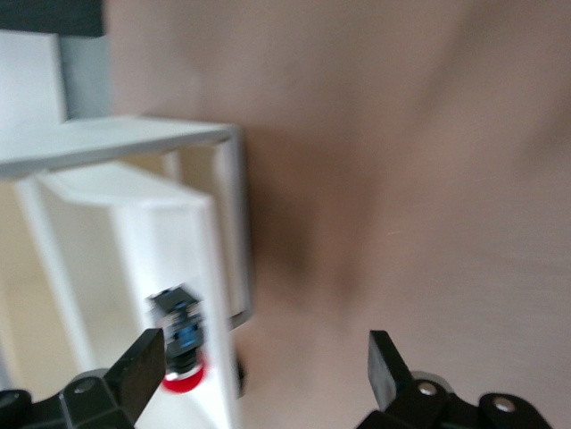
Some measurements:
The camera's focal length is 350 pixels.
camera to the button seen at (x=178, y=335) distance pls
(Unit: cm) Around 25.9 cm.
How far is the button seen at (x=178, y=335) away from the point at (x=341, y=142), in cm? That's roughly 21.2 cm.
how far between the point at (x=335, y=135) and the point at (x=416, y=398)
(Unit: cm) ~25.4 cm
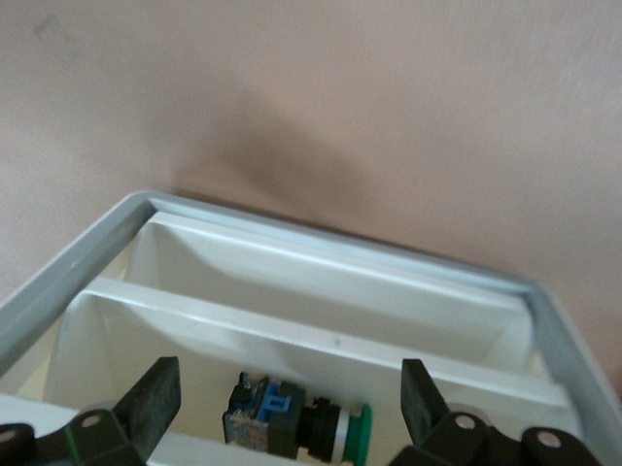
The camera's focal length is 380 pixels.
camera to the green-capped button seen at (x=296, y=429) distance pls
(Unit: cm) Around 19.7 cm.
How far is the green-capped button seen at (x=296, y=429) away from the drawer seen at (x=292, y=325), in cm? That's roughly 5.7 cm.
how far between the point at (x=592, y=16) and the point at (x=91, y=316)
(Unit: cm) ~27.7 cm
